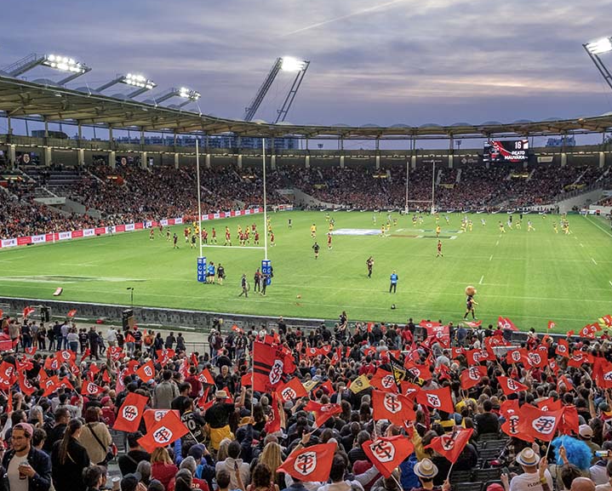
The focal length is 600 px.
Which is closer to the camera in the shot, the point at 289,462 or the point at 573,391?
the point at 289,462

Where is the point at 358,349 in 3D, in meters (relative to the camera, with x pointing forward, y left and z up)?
(18.93, -1.67, -3.28)

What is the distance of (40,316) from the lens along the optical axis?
2756 cm

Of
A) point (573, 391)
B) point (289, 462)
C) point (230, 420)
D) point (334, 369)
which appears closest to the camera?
point (289, 462)

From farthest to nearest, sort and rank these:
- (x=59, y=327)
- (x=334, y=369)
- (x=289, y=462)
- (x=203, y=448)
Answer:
(x=59, y=327) → (x=334, y=369) → (x=203, y=448) → (x=289, y=462)

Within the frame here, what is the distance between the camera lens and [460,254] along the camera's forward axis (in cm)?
4596

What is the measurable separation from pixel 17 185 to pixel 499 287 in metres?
54.0

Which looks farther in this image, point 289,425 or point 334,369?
point 334,369

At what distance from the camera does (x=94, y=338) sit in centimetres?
2193

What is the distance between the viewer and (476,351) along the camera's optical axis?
52.7 feet

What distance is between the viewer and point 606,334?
2061cm

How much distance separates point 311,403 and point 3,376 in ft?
25.8

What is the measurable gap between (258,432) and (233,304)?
846 inches

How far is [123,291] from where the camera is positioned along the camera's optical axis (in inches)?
1308

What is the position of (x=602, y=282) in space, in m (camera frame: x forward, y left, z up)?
(34.22, -16.99, -2.10)

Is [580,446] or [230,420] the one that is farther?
[230,420]

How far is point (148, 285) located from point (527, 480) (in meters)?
30.6

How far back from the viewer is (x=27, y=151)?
74.8 meters

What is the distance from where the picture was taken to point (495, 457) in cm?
896

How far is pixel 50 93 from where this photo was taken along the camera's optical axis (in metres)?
55.5

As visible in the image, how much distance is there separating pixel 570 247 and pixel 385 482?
47.2 meters

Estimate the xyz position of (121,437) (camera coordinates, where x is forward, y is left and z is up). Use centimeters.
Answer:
(1120, 344, -358)

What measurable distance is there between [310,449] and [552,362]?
11593mm
